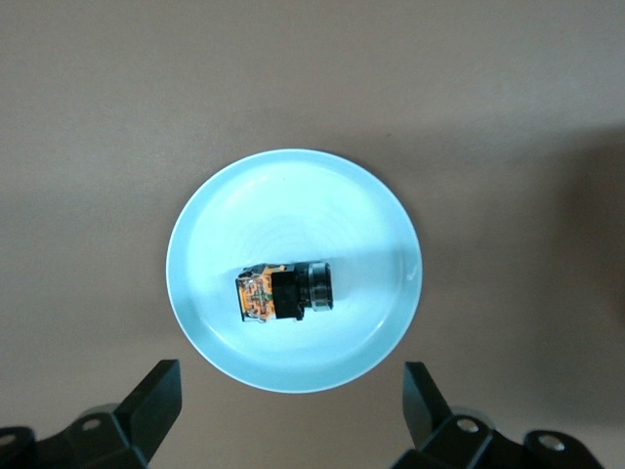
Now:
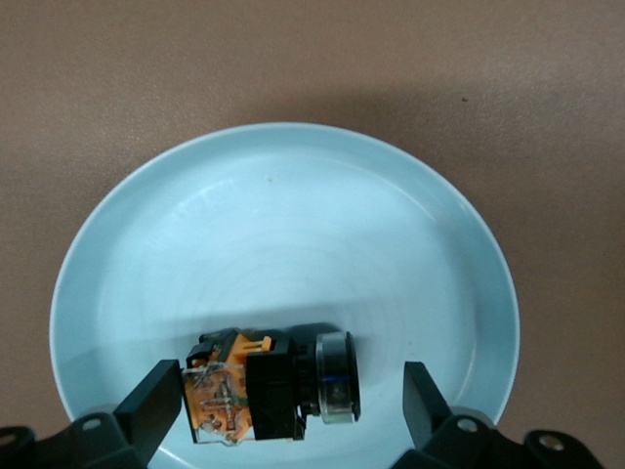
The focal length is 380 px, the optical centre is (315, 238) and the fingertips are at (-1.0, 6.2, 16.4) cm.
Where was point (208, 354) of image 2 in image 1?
[250, 272]
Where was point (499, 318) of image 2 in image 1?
[411, 256]
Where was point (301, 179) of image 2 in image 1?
[301, 178]
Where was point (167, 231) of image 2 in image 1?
[227, 207]
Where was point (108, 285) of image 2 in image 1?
[195, 238]
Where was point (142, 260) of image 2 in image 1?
[213, 223]
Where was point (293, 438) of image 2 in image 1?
[296, 318]
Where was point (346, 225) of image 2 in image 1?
[326, 204]
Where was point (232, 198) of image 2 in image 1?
[264, 189]
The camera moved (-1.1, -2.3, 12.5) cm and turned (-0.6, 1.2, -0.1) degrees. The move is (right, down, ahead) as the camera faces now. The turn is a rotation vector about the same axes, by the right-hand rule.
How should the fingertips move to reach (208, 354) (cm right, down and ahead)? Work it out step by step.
In image 1: (250, 272)
Lens distortion: small
With the camera's turn undone = (250, 272) rotated by (0.6, -1.2, 0.1) degrees = (242, 268)
Parallax in y = 268 - 354 = -86 px
Pixels from centre = 268 - 238 = 30 px
Depth = (focal length × move down - pixels from centre × move ahead) / parallax = (380 × (-2.3) - 30 × 12.5) / (-86) = (-874 - 375) / (-86) = -1249 / (-86) = 14.5 cm
Right of the camera = (x - centre x) × depth / focal length = (208 - 315) × 14.5 / 380 = -4.1 cm
Down from the camera = (y - centre y) × depth / focal length = (354 - 238) × 14.5 / 380 = 4.4 cm
From the fingertips = (right, down, depth) - fingertips = (-4.1, 4.4, 14.5) - (-1.0, 6.2, 16.4) = (-3.1, -1.8, -1.9) cm
Would closing now pinch that exact spot? no
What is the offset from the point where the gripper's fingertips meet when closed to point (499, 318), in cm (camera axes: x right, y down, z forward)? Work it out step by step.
In image 1: (411, 256)
Lens distortion: small
With the camera's turn undone = (411, 256) rotated by (0.6, -1.2, 0.1) degrees = (403, 252)
Parallax in x = 403 - 499 = -96 px
Pixels from centre = 403 - 315 = 88 px
Depth = (focal length × move right - pixels from centre × move ahead) / parallax = (380 × (-1.1) - 88 × 12.5) / (-96) = (-418 - 1100) / (-96) = -1518 / (-96) = 15.8 cm
Right of the camera = (x - centre x) × depth / focal length = (499 - 315) × 15.8 / 380 = 7.7 cm
Down from the camera = (y - centre y) × depth / focal length = (318 - 238) × 15.8 / 380 = 3.3 cm
From the fingertips = (right, down, depth) - fingertips = (7.7, 3.3, 15.8) - (-1.0, 6.2, 16.4) = (8.7, -2.9, -0.6) cm
Would closing now pinch that exact spot? no
